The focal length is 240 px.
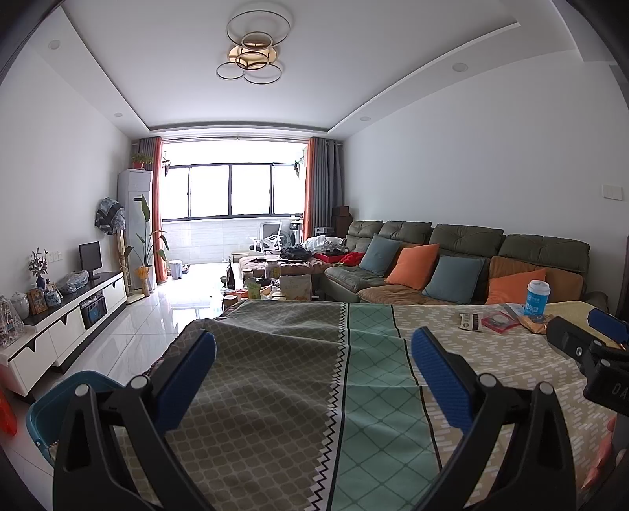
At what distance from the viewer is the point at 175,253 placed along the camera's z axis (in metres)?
4.167

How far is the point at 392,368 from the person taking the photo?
0.260 m

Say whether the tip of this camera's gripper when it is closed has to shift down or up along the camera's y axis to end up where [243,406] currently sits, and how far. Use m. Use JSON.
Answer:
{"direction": "down", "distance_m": 0.097}

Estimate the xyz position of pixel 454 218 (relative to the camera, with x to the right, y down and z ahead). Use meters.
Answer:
(1.233, -0.386, 1.885)

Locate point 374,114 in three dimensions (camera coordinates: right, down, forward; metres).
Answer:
(0.774, -1.939, 2.714)

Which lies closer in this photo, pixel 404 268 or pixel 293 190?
pixel 404 268

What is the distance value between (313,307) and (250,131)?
3.606 metres

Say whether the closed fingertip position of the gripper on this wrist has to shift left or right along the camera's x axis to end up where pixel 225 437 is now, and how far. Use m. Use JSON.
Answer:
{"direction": "left", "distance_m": 0.075}

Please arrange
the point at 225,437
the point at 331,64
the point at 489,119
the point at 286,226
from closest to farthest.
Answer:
the point at 225,437 → the point at 489,119 → the point at 331,64 → the point at 286,226

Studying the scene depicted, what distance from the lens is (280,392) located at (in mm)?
206

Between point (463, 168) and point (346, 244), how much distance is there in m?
1.726

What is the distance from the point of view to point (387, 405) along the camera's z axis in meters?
0.197

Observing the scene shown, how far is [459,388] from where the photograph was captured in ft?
0.202

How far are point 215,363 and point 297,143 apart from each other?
13.033 feet

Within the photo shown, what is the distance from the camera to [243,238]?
471.1 centimetres

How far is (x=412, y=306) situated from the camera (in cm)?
43.4

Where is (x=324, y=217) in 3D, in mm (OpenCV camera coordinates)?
(132, -703, 3824)

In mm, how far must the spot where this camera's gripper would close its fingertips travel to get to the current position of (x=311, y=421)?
115

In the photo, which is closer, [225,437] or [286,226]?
[225,437]

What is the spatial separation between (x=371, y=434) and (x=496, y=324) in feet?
1.081

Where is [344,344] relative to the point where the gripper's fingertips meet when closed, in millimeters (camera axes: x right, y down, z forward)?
(37, 75, 175)

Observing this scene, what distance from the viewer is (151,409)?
0.170 feet

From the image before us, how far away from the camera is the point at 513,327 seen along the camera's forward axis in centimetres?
32.4

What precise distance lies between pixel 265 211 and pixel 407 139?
3322mm

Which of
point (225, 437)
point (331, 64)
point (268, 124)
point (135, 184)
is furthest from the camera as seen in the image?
point (268, 124)

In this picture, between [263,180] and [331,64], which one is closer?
[331,64]

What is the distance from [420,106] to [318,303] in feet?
8.892
